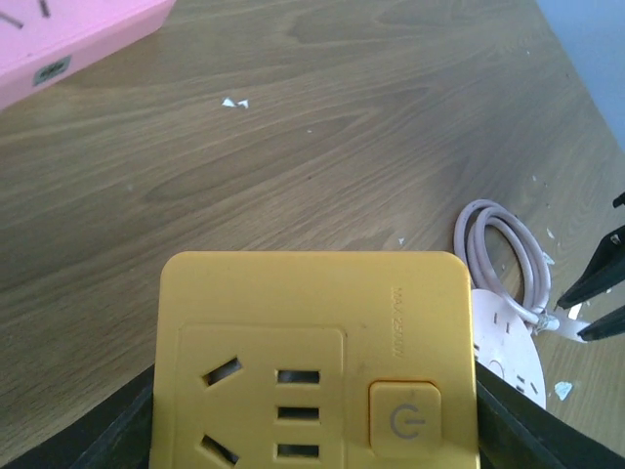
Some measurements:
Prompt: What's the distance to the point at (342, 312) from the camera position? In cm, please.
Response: It's about 7.0 cm away.

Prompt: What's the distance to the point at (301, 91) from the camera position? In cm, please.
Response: It's about 24.6 cm away.

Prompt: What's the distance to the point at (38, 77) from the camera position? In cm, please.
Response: It's about 14.5 cm away.

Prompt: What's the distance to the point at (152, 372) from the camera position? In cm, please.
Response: It's about 8.0 cm away.

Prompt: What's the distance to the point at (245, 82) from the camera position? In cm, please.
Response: It's about 22.2 cm away.

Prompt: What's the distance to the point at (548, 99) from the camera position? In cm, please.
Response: It's about 49.8 cm away.

